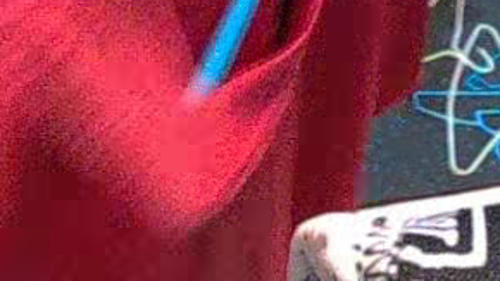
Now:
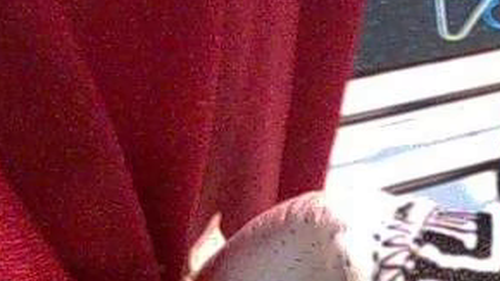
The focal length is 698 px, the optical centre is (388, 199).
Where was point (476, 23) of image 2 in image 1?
[485, 158]
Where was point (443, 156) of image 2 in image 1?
out of view
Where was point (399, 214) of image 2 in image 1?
on the gripper
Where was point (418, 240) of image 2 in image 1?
on the gripper
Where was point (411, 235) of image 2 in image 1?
on the gripper
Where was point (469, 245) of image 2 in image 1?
on the gripper
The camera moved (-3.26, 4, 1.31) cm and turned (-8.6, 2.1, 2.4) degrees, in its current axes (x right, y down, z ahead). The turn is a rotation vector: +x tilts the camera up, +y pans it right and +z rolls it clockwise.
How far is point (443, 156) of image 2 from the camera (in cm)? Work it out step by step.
Same point in image 1: out of view, so can't triangulate
Estimated depth ≈ 103.1 cm
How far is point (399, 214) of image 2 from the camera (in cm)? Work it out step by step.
Same point in image 1: it moves with the camera, so can't triangulate
Estimated depth ≈ 8.2 cm
